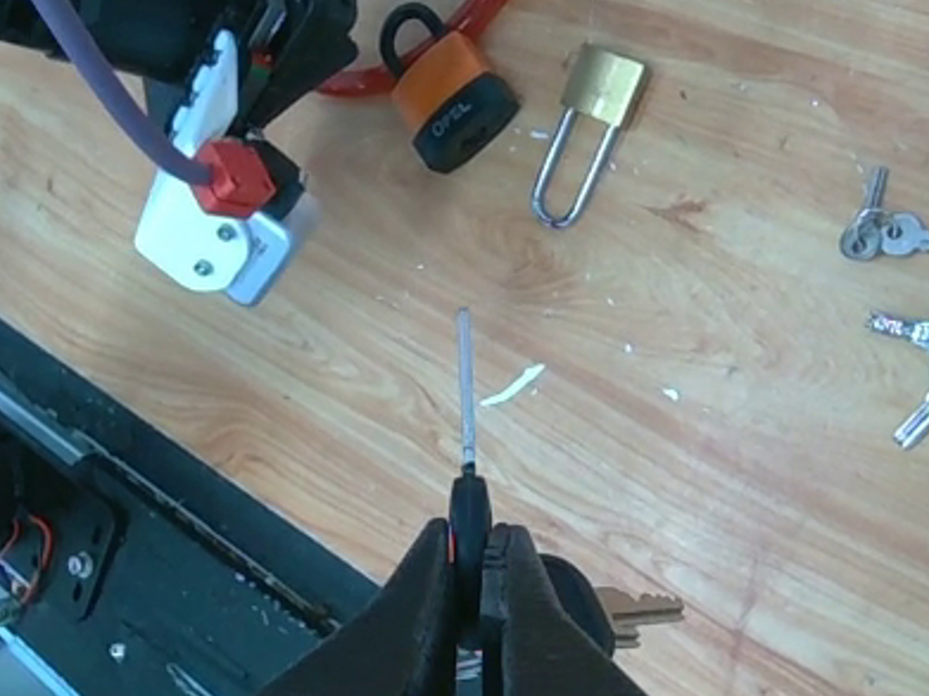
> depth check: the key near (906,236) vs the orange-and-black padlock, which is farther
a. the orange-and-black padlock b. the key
a
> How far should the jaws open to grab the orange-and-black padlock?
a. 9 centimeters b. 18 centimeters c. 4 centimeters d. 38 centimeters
c
